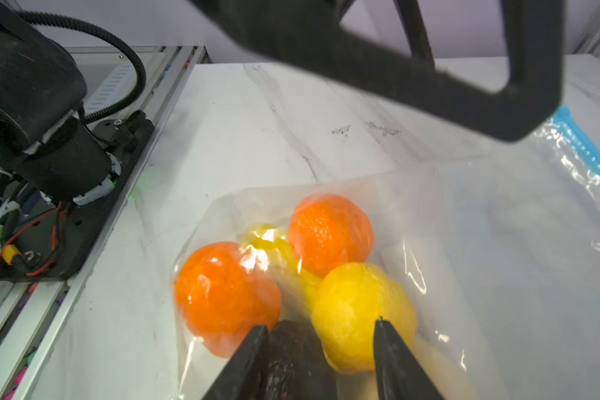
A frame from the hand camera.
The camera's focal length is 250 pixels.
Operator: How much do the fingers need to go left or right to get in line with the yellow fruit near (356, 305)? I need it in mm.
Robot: About 20 millimetres to the right.
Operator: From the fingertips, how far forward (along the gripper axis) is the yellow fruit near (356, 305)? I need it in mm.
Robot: Around 25 millimetres to go.
